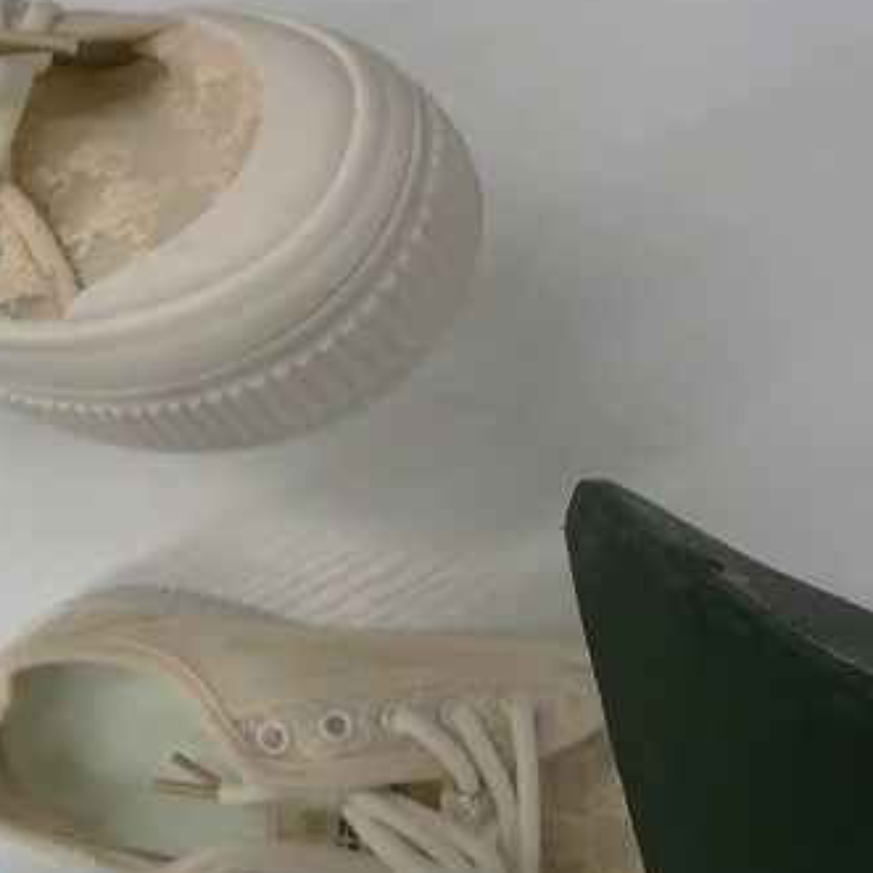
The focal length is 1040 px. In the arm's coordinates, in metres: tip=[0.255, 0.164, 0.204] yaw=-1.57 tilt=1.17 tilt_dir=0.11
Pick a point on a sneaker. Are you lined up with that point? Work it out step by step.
Sneaker: at (164, 230)
Where the gripper would land if lowered vertically: (409, 597)
Gap right in the picture ≈ -0.025 m
Gap up in the picture ≈ 0.055 m
Picture right, in the arm's axes = (cos(yaw), sin(yaw)) = (cos(-1.57), sin(-1.57)) = (0.001, -1.000)
Picture up, in the arm's axes = (-sin(yaw), cos(yaw)) = (1.000, 0.001)
Move = gap right × picture right + gap up × picture up = -0.025 × (0.001, -1.000) + 0.055 × (1.000, 0.001) = (0.055, 0.025) m
New position = tip + move = (0.255, 0.164) + (0.055, 0.025) = (0.310, 0.189) m
Distance to move = √(0.055² + 0.025²) = 0.060 m
Lined up (within 0.02 m)? 0.060 ≥ 0.02, so no
